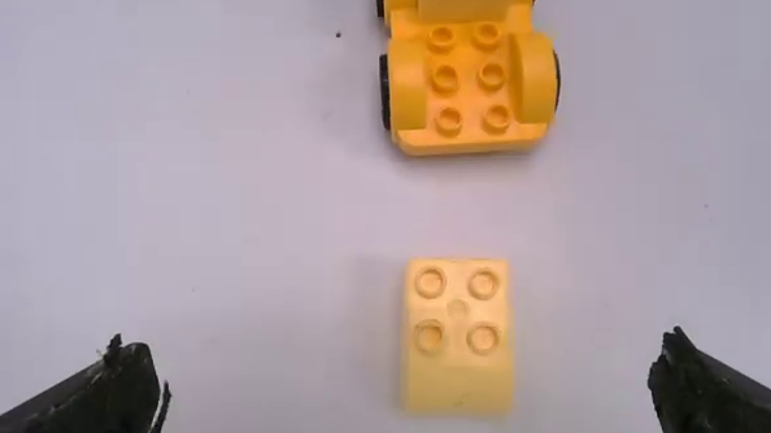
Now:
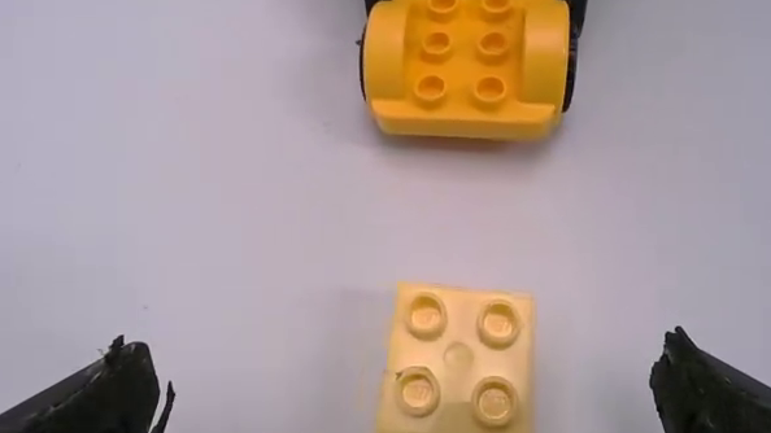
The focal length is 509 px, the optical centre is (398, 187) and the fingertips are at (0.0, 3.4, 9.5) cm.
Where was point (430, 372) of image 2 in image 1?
[438, 323]
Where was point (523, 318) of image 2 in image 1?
[502, 276]
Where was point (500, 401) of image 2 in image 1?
[488, 338]
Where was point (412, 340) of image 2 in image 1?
[421, 299]
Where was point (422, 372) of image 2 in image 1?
[433, 323]
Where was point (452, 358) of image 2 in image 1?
[452, 310]
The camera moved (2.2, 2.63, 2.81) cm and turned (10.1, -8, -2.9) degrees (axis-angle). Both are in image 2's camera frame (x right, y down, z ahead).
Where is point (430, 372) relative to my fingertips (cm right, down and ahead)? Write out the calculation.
In image 1: (438, 323)
Lens distortion: small
With the camera's turn undone = (438, 323) rotated by (-10.1, 8, 2.9) degrees = (506, 433)
Shift in x = 506 − 430 = 76 px
Pixels from centre = 506 − 398 = 108 px
Depth = (focal length × move right − pixels from centre × move ahead) / shift = (509 × 2.2 − 108 × 2.81) / 76 = (1119.8 − 303.48) / 76 = 816.32 / 76 = 10.7 cm
Right of the camera = (x − centre x) × depth / focal length = (430 − 398) × 10.7 / 509 = 0.7 cm
Down from the camera = (y − centre y) × depth / focal length = (372 − 187) × 10.7 / 509 = 3.9 cm
From the fingertips = (right, down, depth) − fingertips = (0.7, 3.9, 10.7) − (0.0, 3.4, 9.5) = (0.7, 0.5, 1.2) cm
If I closed now, would that point be between the fingertips? maybe
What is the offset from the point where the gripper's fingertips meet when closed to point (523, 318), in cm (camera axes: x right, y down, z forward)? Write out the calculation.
In image 1: (502, 276)
Lens distortion: small
With the camera's turn undone = (502, 276) rotated by (-10.1, 8, 2.9) degrees = (579, 386)
Shift in y = 386 − 318 = 68 px
Pixels from centre = 386 − 187 = 199 px
Depth = (focal length × move down − pixels from centre × move ahead) / shift = (509 × 2.63 − 199 × 2.81) / 68 = (1338.67 − 559.19) / 68 = 779.48 / 68 = 11.5 cm
Right of the camera = (x − centre x) × depth / focal length = (523 − 398) × 11.5 / 509 = 2.8 cm
Down from the camera = (y − centre y) × depth / focal length = (318 − 187) × 11.5 / 509 = 3.0 cm
From the fingertips = (right, down, depth) − fingertips = (2.8, 3.0, 11.5) − (0.0, 3.4, 9.5) = (2.8, -0.4, 2.0) cm
If I closed now, would that point be between the fingertips? no
